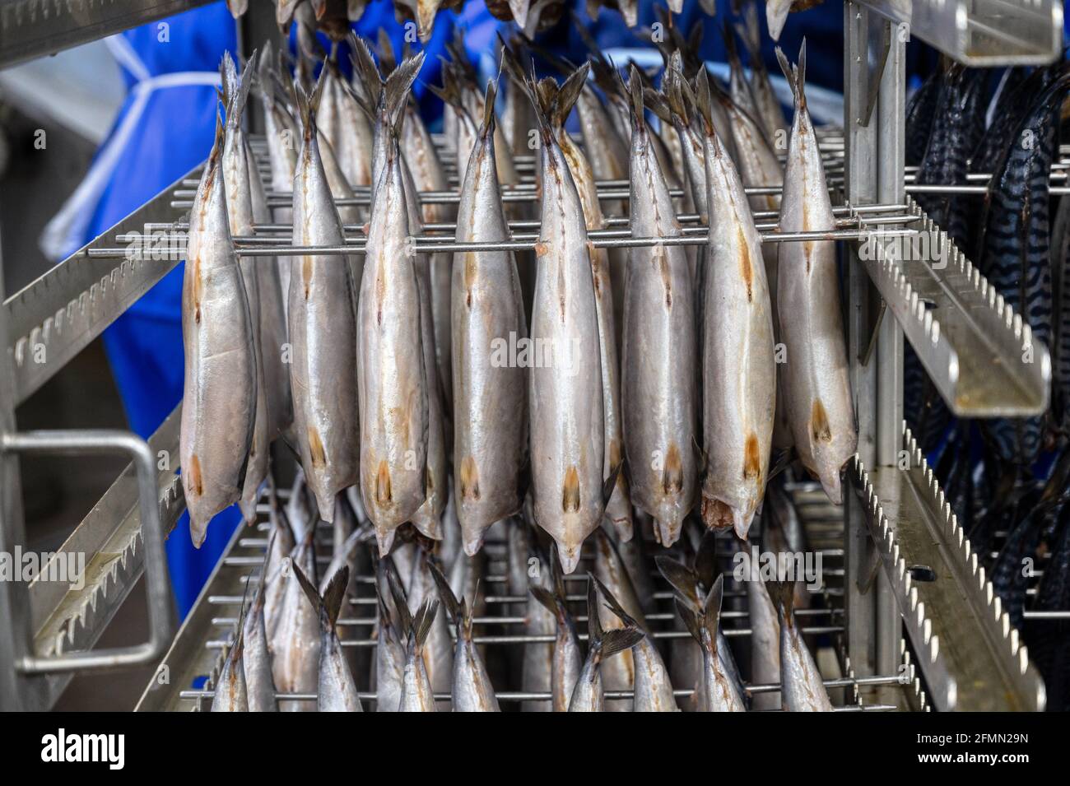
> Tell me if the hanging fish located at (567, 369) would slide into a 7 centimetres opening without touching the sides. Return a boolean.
True
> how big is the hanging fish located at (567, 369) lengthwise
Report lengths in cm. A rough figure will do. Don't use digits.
Twenty-nine centimetres
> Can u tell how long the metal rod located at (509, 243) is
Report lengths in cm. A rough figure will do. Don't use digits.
Fifty-one centimetres
